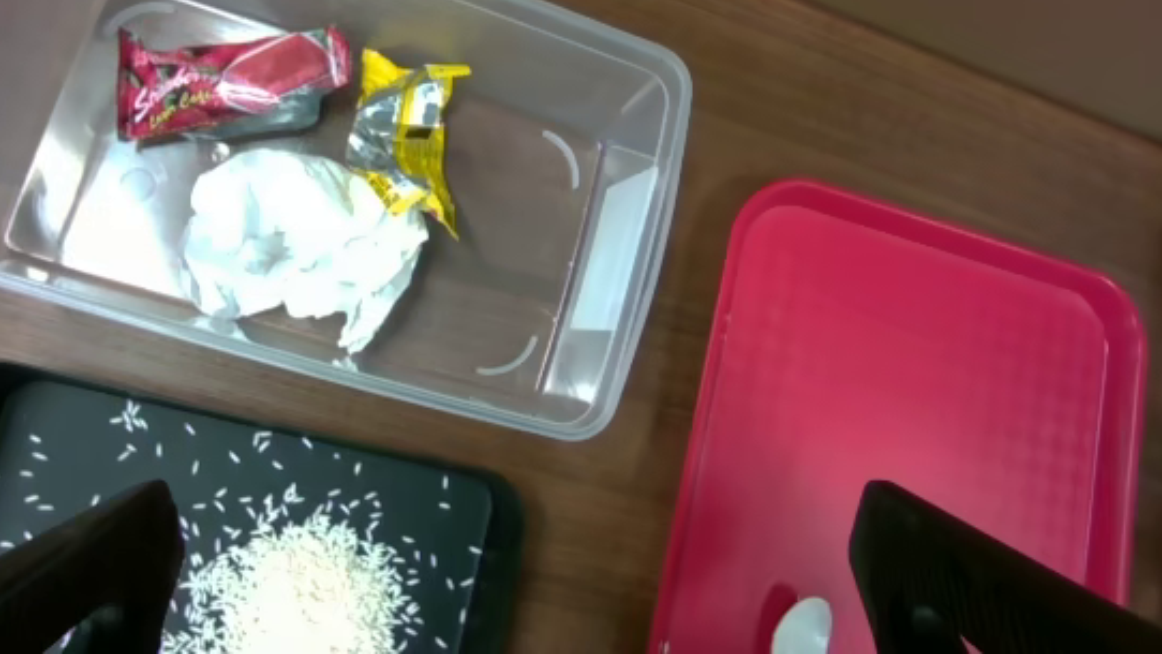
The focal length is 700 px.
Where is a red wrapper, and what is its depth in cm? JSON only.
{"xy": [243, 86], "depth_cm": 34.6}
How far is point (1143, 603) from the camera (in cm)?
44.4
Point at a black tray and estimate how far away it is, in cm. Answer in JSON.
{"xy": [13, 410], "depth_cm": 34.1}
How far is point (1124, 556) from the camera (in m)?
0.435
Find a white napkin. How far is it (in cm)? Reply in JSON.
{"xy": [294, 243], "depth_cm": 35.2}
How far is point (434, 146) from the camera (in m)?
0.360
